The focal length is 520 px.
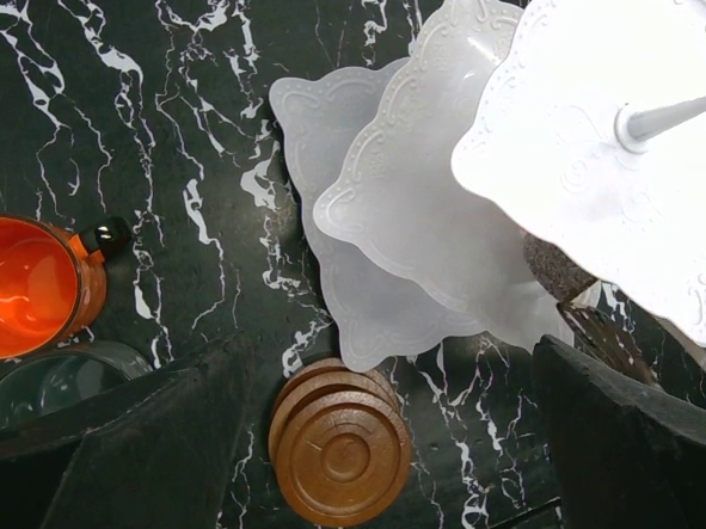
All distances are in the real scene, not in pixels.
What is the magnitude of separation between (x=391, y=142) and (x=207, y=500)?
244 mm

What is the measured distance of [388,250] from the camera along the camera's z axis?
31.1cm

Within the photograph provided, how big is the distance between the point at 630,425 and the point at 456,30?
0.303 meters

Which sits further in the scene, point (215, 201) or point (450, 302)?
point (215, 201)

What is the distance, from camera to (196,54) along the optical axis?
430 millimetres

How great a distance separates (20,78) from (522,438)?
1.691ft

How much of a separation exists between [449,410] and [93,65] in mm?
408

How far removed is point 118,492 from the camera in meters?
0.082

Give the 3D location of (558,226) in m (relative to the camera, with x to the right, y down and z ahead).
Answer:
(0.082, -0.015, 0.200)

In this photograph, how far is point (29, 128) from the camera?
15.87 inches

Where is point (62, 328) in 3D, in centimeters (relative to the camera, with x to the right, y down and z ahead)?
(-17.5, 3.9, 32.5)

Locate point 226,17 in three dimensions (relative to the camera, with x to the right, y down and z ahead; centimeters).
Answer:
(-10.2, -20.2, 43.5)

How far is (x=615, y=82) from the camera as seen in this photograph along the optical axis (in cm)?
21.5

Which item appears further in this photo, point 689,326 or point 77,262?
point 77,262

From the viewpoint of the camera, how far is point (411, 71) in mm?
316

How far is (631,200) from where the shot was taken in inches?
8.53

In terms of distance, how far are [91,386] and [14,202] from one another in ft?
0.481

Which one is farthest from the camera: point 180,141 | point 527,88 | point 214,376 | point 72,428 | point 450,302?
point 180,141

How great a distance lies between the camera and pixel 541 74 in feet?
0.661

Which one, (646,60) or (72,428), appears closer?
(72,428)

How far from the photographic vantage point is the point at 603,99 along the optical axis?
8.42 inches

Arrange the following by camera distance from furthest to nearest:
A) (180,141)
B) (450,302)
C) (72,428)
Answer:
(180,141) → (450,302) → (72,428)

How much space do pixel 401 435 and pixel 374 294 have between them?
11.8 cm
